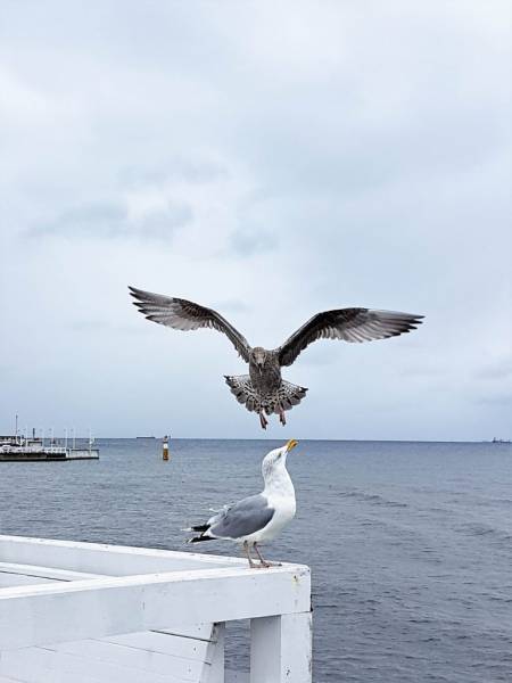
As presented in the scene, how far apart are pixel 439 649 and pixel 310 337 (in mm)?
16417

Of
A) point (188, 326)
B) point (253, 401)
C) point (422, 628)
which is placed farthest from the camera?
point (422, 628)

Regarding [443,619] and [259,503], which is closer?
[259,503]

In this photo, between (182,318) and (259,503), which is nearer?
(259,503)

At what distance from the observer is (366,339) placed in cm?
452

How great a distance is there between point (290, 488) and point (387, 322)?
105cm

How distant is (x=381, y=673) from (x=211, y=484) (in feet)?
190

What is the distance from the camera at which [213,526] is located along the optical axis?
3.86 metres

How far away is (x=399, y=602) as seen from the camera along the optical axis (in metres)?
24.1

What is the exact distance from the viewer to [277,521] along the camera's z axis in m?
3.74

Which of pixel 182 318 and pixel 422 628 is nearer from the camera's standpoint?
pixel 182 318

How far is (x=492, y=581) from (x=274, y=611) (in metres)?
26.3

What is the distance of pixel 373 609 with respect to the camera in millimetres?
22922

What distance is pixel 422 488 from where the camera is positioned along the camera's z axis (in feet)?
241

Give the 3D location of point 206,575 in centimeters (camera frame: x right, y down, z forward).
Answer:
(-20, 92, 349)

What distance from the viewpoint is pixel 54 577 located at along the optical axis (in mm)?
4441

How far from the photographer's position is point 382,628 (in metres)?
20.7

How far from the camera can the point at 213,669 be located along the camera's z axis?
149 inches

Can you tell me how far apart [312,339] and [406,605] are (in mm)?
21018

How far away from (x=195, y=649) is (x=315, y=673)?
13.8m

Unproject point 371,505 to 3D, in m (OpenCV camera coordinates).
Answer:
(7.23, 10.29, 55.47)

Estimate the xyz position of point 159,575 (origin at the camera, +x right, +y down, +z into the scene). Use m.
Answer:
(-0.37, 0.91, 3.43)

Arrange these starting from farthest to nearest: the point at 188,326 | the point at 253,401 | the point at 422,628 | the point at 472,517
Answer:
the point at 472,517, the point at 422,628, the point at 188,326, the point at 253,401
